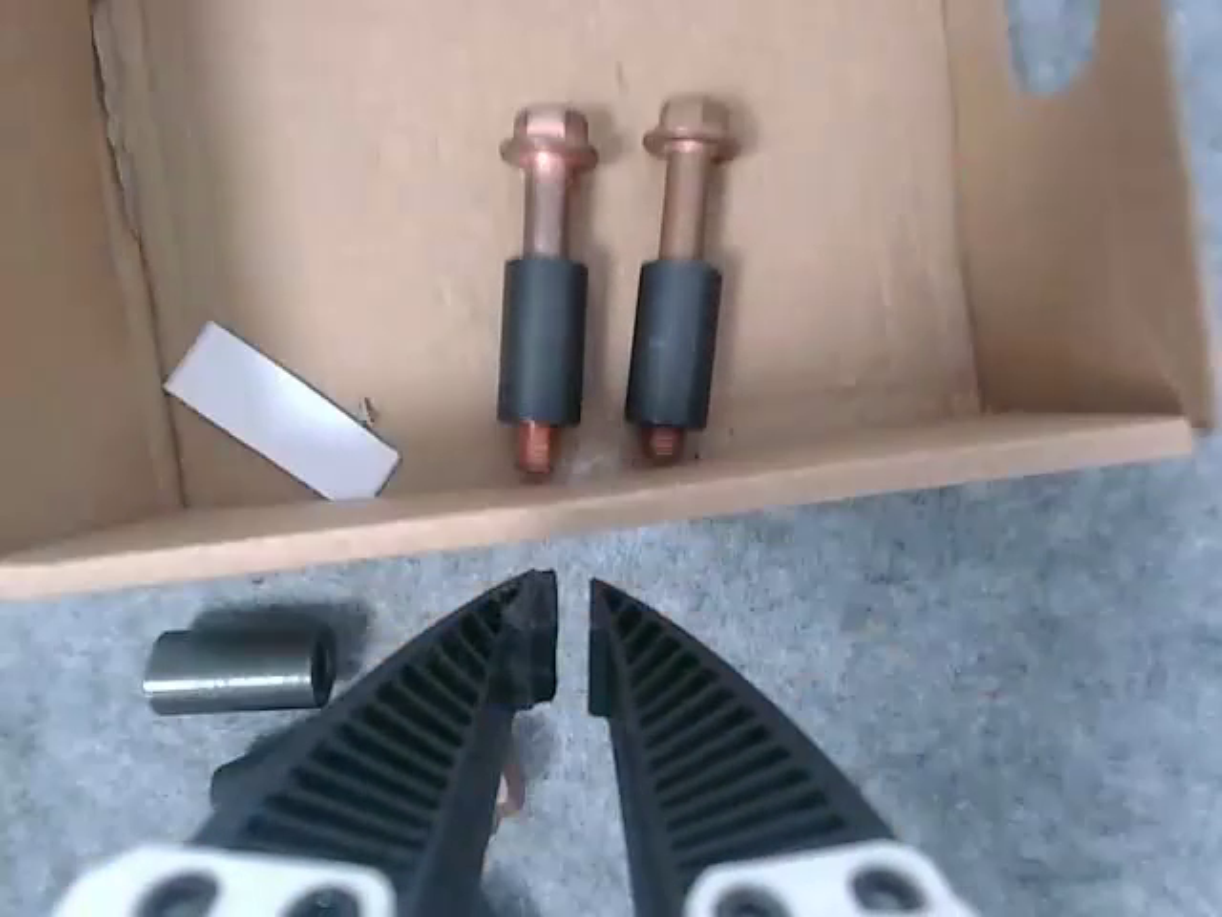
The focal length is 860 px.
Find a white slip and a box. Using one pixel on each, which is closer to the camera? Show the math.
White slip: pixel (281, 411), depth ≈ 19.0 cm
Box: pixel (571, 512), depth ≈ 12.9 cm
Compare the depths: 12.9 < 19.0
Closer: box
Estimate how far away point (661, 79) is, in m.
0.195
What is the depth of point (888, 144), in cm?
19.8
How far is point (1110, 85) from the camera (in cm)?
15.1
